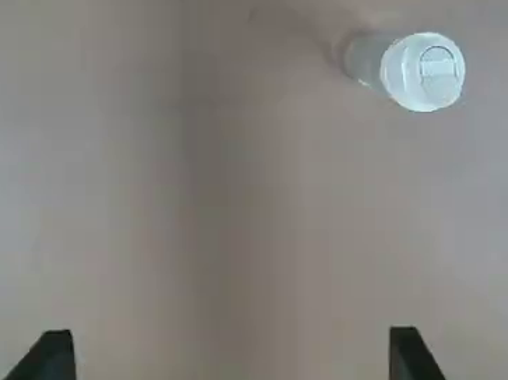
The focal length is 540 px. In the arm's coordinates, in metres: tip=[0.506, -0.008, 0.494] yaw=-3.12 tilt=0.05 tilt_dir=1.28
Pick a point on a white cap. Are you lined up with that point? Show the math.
White cap: pixel (421, 69)
Going straight down, the gripper lands at: (266, 120)
Offset right in the picture ≈ 0.114 m
Offset up in the picture ≈ 0.068 m
Picture right, in the arm's axes = (cos(yaw), sin(yaw)) = (cos(-3.12), sin(-3.12)) = (-1.000, -0.022)
Picture up, in the arm's axes = (-sin(yaw), cos(yaw)) = (0.022, -1.000)
Move = offset right × picture right + offset up × picture up = 0.114 × (-1.000, -0.022) + 0.068 × (0.022, -1.000) = (-0.113, -0.071) m
New position = tip + move = (0.506, -0.008) + (-0.113, -0.071) = (0.393, -0.079) m
Length of the move = √((-0.113)² + (-0.071)²) = 0.133 m
Lined up (within 0.02 m)? 0.133 ≥ 0.02, so no
